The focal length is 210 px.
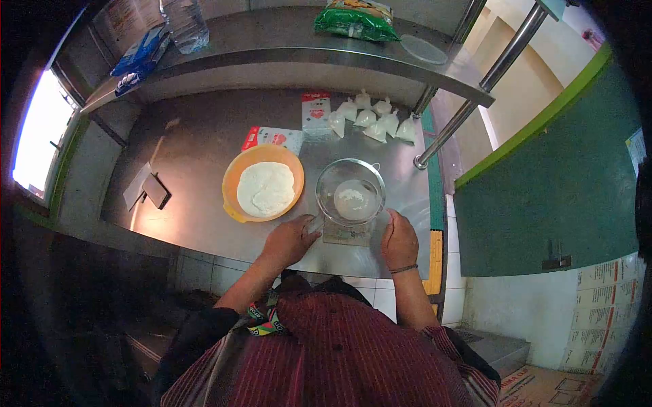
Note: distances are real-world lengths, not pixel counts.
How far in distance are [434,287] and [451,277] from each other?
169mm

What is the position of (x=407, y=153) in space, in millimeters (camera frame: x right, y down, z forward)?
(272, -206, 717)

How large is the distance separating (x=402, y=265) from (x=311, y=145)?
47.8 centimetres

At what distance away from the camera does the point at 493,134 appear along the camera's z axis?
47.65 inches

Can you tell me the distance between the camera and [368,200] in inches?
21.78

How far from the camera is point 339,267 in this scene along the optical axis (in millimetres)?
582

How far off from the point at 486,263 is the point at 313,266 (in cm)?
129.8

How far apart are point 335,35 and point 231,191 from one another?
47.4 cm

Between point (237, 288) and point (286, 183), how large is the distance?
352 mm

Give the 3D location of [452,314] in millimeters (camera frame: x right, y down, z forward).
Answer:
(882, 782, 1216)

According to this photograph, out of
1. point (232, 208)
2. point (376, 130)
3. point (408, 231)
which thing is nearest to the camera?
point (408, 231)

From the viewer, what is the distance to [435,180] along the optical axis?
1579mm

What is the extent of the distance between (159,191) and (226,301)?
54.8 centimetres

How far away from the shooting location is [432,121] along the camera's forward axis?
6.048 ft

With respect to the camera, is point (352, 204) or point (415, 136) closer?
point (352, 204)

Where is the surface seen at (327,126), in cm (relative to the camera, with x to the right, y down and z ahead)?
(-2.2, -29.1, 69.5)

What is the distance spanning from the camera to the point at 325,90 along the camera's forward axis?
2.396 ft

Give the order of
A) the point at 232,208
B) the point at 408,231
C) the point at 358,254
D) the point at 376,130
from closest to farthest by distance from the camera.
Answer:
the point at 408,231 → the point at 232,208 → the point at 358,254 → the point at 376,130

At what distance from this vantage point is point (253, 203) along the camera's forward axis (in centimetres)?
56.6

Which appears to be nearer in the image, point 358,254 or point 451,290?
point 358,254

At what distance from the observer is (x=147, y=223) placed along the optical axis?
0.549 metres

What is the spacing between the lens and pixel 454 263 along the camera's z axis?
54.31 inches

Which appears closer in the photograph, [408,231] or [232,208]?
[408,231]
